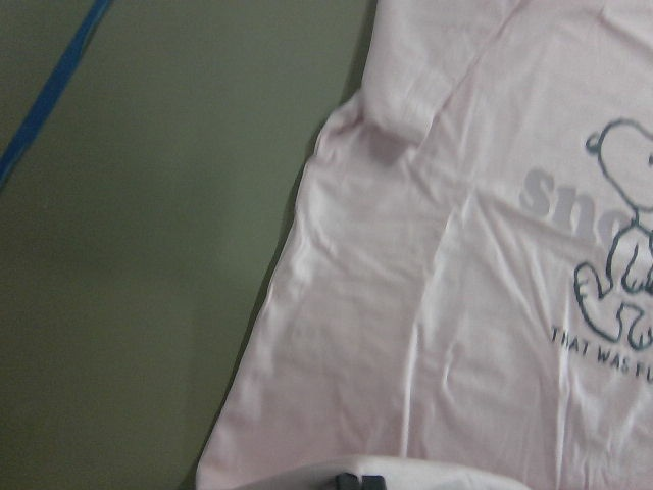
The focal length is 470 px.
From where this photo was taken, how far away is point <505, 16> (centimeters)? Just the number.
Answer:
32.9
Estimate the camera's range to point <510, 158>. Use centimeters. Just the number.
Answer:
32.7
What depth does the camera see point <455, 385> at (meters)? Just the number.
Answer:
0.303
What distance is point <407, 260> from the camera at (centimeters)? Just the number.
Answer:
30.2
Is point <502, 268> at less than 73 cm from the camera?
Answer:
yep
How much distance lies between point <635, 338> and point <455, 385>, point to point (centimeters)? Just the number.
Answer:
14.8
